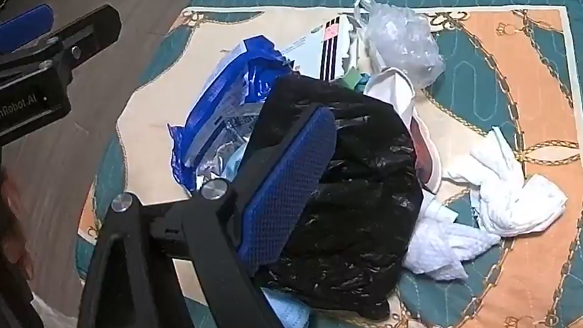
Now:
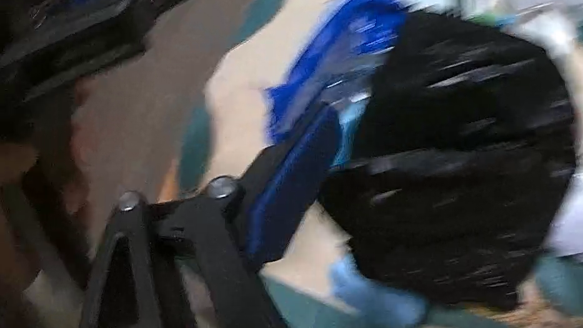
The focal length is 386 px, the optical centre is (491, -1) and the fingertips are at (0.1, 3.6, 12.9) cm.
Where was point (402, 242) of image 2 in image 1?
[284, 256]
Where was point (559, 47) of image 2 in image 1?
[408, 103]
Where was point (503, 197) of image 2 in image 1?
[359, 223]
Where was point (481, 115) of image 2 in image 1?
[335, 156]
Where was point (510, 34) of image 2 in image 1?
[364, 93]
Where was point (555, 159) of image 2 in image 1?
[398, 193]
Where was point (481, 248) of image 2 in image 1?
[346, 264]
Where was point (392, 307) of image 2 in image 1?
[283, 315]
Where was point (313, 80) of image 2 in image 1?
[210, 122]
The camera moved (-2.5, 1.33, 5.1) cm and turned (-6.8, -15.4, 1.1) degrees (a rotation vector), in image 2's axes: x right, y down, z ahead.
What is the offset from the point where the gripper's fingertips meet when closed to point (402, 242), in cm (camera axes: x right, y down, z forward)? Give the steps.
Same point in image 1: (284, 256)
Lens distortion: too large to triangulate
Depth ≈ 14.6 cm
Right of the camera ≈ -4.0 cm
Down from the camera ≈ 11.0 cm
Offset = (right, down, depth) − fingertips = (-4.0, 11.0, 14.6) − (0.1, 3.6, 12.9) = (-4.1, 7.4, 1.7) cm
Between the fingers? no
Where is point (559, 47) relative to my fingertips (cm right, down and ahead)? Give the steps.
Same point in image 1: (408, 103)
Lens distortion: too large to triangulate
Depth ≈ 20.4 cm
Right of the camera = (x − centre x) × depth / focal length = (559 − 491) × 20.4 / 386 = 3.6 cm
Down from the camera = (y − centre y) × depth / focal length = (47 − (-1)) × 20.4 / 386 = 2.5 cm
Offset = (right, down, depth) − fingertips = (3.6, 2.5, 20.4) − (0.1, 3.6, 12.9) = (3.5, -1.1, 7.5) cm
Between the fingers? no
